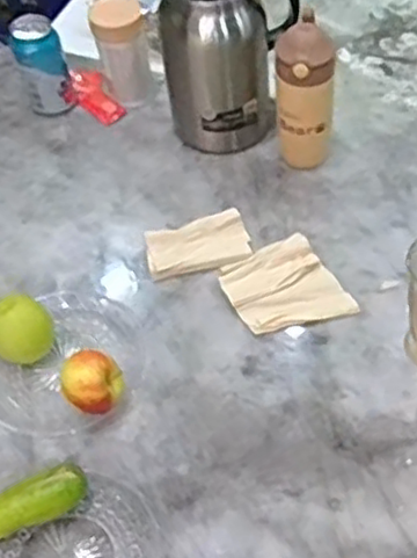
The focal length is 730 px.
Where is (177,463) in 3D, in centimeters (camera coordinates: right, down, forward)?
(-3.4, 20.0, 78.6)

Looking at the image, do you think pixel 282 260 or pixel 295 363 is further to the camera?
pixel 282 260

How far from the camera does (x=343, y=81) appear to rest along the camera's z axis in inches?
47.14

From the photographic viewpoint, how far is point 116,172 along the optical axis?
1.107 metres

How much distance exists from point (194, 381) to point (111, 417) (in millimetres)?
102

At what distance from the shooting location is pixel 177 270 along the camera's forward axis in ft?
3.152

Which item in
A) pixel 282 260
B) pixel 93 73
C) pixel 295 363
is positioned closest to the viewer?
pixel 295 363

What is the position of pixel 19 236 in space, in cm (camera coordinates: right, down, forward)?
(-24.3, -4.8, 103.2)

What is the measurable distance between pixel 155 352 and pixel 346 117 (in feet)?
1.607

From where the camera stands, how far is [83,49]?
4.127ft

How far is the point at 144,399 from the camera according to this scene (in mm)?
848

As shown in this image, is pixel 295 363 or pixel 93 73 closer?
pixel 295 363

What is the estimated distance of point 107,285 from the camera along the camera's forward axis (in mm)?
959

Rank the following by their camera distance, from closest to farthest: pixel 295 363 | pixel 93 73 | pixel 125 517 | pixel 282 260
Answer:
pixel 125 517 → pixel 295 363 → pixel 282 260 → pixel 93 73

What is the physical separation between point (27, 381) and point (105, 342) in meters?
0.100

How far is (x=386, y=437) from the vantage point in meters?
0.778

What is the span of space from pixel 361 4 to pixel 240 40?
0.423 meters

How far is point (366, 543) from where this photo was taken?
698 millimetres

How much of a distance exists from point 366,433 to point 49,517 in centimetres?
34.6

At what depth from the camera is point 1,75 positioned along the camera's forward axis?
49.14 inches

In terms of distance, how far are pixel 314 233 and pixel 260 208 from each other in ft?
0.286

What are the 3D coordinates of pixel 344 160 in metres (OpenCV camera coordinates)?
(0.195, -0.162, 1.070)
